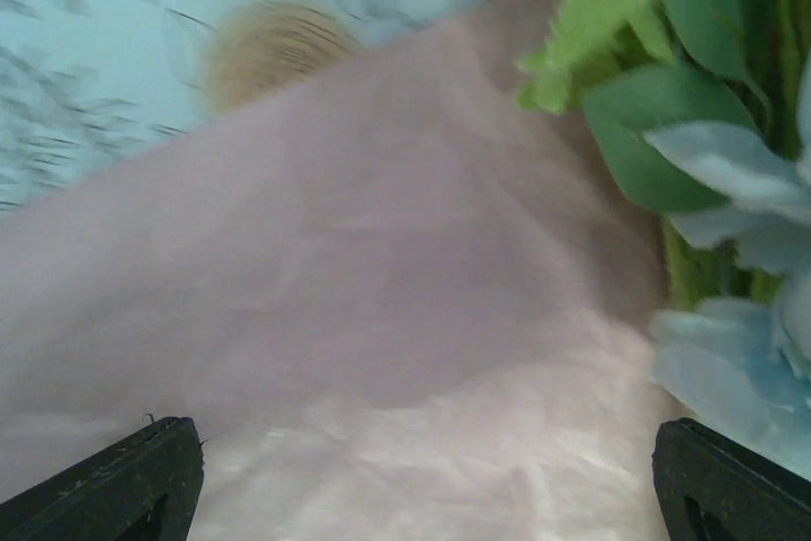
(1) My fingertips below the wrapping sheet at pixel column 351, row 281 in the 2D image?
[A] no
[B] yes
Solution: B
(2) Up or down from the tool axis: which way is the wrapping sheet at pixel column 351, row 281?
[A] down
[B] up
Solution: B
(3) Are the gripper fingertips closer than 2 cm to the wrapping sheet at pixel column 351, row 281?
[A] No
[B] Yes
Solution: A
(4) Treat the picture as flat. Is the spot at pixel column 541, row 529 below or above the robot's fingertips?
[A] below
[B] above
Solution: A
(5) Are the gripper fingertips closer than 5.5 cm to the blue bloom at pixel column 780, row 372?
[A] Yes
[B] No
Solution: B
